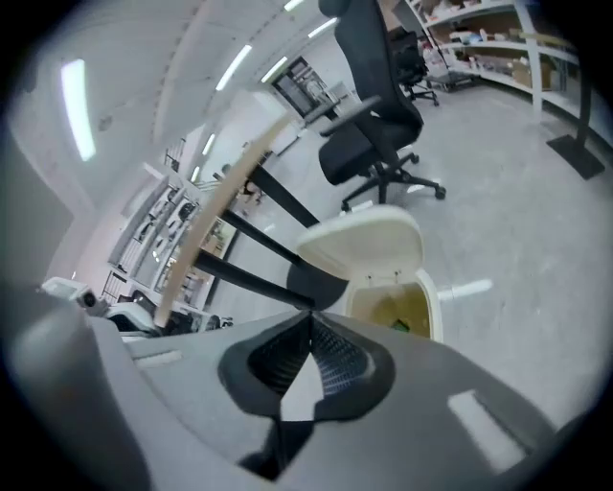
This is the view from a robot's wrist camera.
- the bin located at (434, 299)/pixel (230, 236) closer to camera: the bin located at (434, 299)
